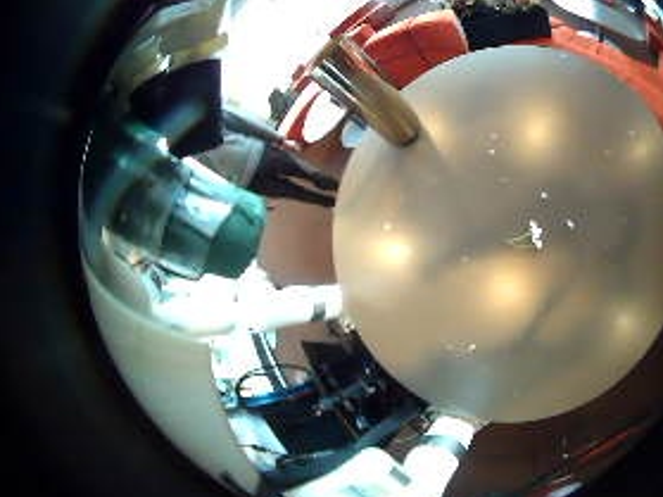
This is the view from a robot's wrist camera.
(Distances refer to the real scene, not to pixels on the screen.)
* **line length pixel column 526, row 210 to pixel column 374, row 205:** 33.5 cm
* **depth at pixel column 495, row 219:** 20.4 cm
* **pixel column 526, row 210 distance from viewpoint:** 16.0 cm
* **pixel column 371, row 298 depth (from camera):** 41.5 cm
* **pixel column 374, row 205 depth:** 42.9 cm
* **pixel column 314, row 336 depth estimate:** 215.8 cm
